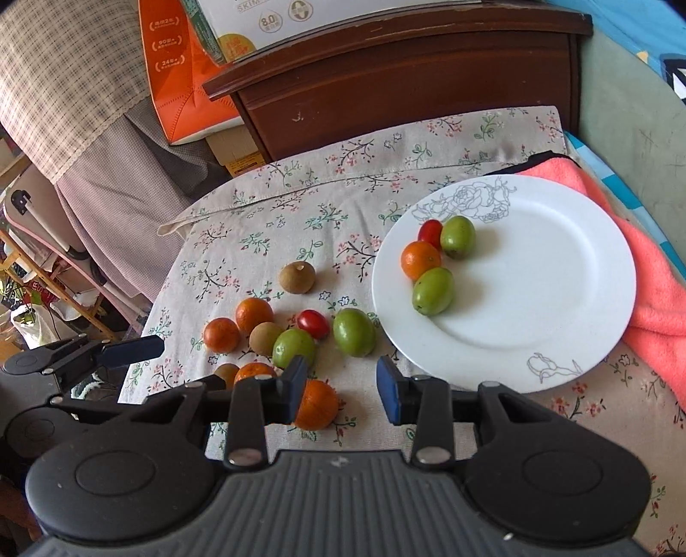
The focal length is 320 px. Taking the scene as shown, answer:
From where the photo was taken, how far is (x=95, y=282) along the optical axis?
0.643 metres

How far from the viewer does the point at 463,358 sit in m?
0.180

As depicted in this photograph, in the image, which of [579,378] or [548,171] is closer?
[579,378]

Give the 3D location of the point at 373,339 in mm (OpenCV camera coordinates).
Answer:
(23, 34, 210)

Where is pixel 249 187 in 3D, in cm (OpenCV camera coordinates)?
(-12.0, -13.7, 40.7)

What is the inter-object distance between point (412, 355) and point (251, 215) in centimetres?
28.9

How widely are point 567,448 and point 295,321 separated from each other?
22.6 cm

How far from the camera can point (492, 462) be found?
51mm

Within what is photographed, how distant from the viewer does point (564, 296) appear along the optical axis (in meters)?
0.178

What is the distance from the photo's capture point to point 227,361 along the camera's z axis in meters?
0.256

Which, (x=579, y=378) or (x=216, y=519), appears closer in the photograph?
(x=216, y=519)

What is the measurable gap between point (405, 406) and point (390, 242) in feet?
0.617

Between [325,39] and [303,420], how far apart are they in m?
0.358

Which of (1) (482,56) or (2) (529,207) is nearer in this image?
(2) (529,207)

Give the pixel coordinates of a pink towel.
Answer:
[643,266]

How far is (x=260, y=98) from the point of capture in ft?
1.123

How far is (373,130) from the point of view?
0.368m

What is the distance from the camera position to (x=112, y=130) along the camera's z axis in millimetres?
409
